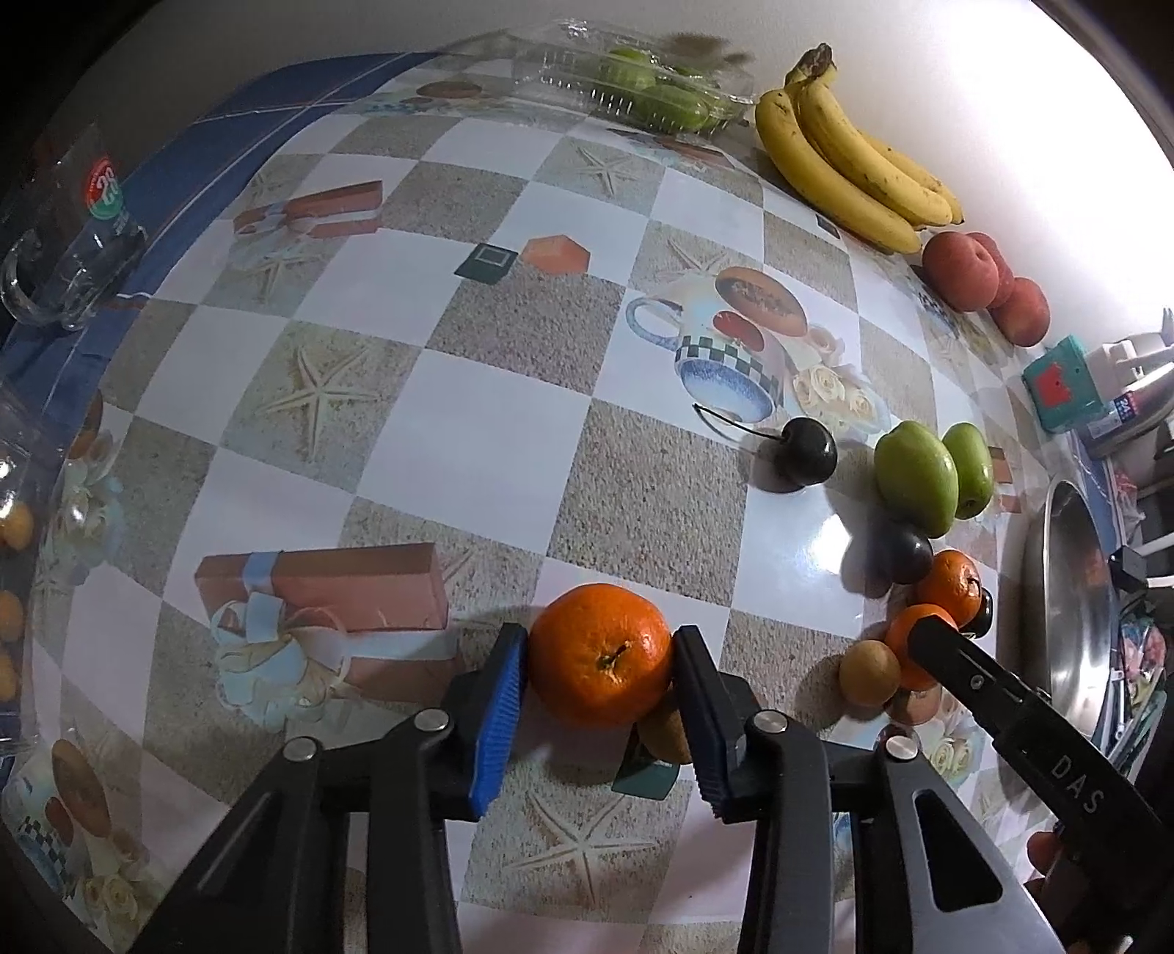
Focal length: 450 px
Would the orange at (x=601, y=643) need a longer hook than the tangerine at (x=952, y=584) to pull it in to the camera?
no
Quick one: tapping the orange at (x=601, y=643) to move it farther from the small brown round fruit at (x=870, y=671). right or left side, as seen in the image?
right
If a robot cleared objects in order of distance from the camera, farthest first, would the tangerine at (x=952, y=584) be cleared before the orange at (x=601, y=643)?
yes
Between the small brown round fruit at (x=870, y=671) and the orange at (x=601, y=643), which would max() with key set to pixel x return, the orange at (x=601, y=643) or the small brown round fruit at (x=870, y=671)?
the small brown round fruit
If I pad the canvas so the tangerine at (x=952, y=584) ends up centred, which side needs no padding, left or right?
left
